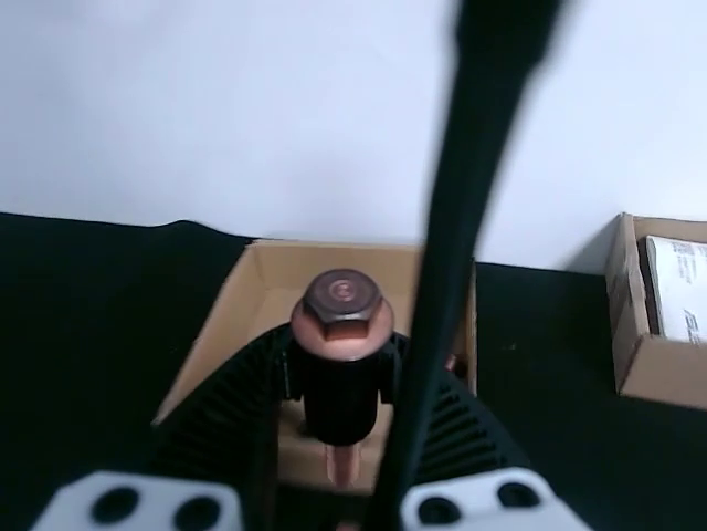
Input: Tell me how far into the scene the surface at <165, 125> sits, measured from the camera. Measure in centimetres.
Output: 38.4 centimetres
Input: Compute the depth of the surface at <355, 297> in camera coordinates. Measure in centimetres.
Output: 10.7 centimetres
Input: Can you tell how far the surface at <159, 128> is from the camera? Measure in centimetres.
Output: 38.8 centimetres
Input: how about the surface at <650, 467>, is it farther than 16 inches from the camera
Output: no
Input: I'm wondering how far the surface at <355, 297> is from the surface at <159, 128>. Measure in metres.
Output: 0.341 metres
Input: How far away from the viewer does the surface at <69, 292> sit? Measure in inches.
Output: 16.1 inches
